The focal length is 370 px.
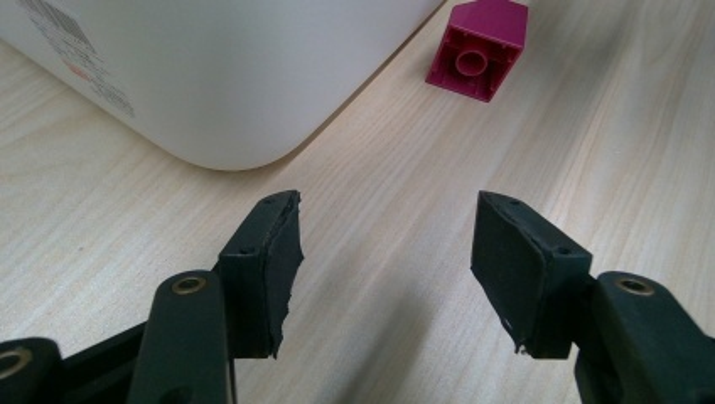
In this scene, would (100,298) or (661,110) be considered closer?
(100,298)

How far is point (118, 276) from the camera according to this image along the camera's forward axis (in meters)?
0.116

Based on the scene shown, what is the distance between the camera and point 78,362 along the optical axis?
0.176 feet

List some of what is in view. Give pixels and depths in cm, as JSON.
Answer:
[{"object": "white bin", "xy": [220, 76], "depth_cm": 8.7}, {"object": "magenta block", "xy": [479, 49], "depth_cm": 15.0}]

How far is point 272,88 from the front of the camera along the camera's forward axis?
0.325 ft

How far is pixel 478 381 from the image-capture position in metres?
0.114

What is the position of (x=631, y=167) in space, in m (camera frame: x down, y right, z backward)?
(-0.016, 0.124, -0.164)

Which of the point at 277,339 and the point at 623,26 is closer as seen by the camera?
the point at 277,339

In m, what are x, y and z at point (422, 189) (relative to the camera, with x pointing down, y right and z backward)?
(-0.005, 0.026, -0.145)

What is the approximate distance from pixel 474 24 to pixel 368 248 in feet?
0.325

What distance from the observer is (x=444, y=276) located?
12.9 cm

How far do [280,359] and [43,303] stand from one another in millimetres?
74

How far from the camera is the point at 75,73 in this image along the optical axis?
109 mm

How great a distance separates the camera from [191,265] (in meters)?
0.120

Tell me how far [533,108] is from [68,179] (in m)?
0.195

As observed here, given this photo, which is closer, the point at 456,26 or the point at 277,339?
the point at 277,339

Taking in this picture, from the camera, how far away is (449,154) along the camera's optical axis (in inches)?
6.09

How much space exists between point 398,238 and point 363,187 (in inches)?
0.95
